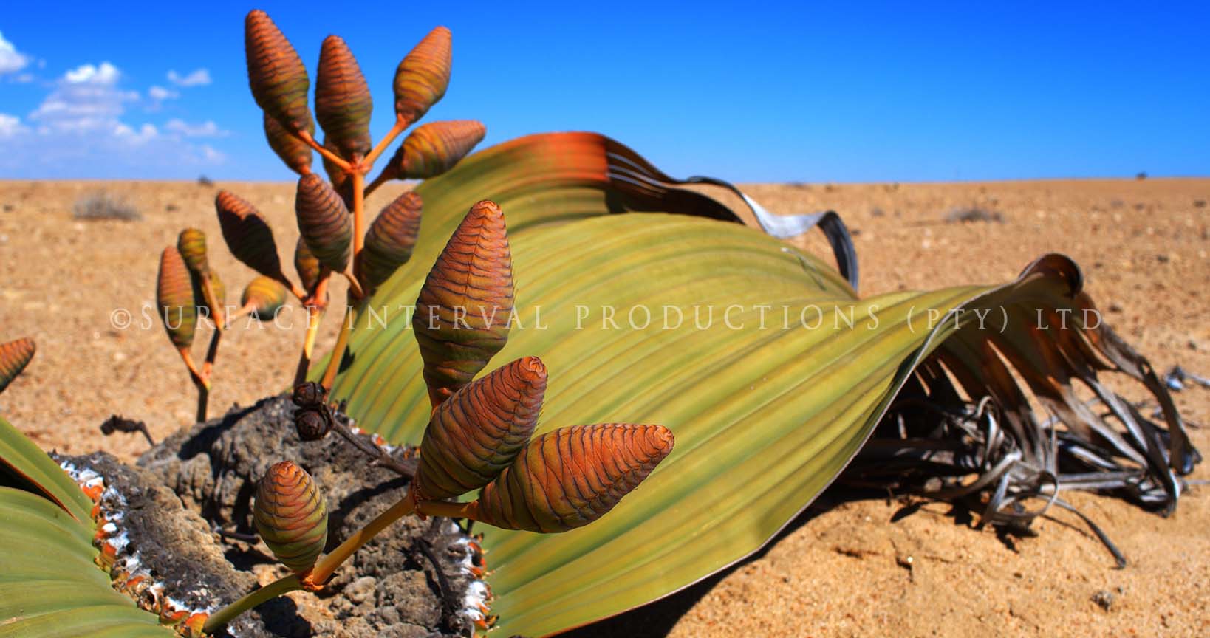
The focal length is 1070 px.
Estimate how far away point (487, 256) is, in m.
0.302
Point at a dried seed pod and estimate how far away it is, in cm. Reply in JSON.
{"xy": [465, 302], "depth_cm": 30.7}
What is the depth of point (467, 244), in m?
0.301
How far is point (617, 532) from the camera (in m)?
0.487
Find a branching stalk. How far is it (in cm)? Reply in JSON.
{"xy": [357, 541], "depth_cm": 34.7}
